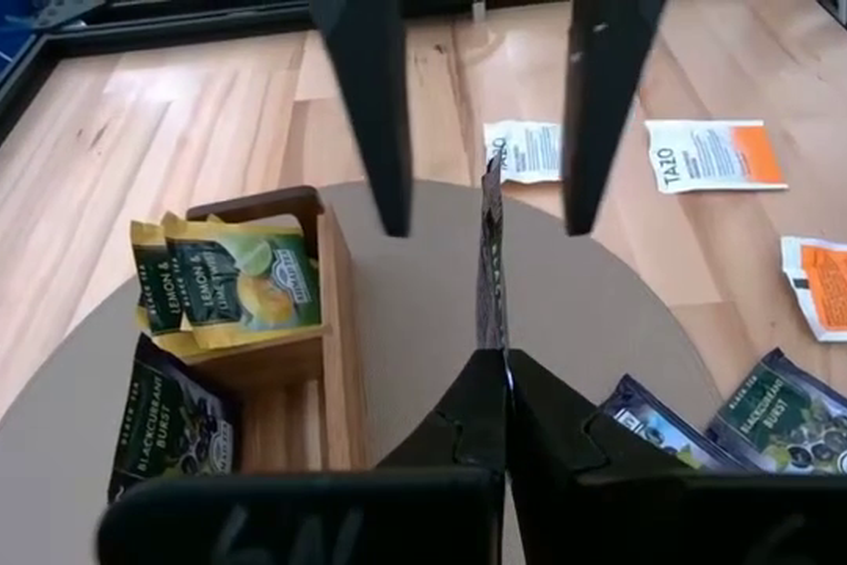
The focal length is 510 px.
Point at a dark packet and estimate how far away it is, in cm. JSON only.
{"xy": [788, 424], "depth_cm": 24.1}
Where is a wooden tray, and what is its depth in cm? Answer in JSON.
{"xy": [292, 375], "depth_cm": 26.3}
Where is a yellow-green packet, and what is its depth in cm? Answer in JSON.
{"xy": [248, 280], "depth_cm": 25.1}
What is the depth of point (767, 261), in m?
0.301
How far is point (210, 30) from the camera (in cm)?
49.2
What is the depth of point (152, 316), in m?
0.221
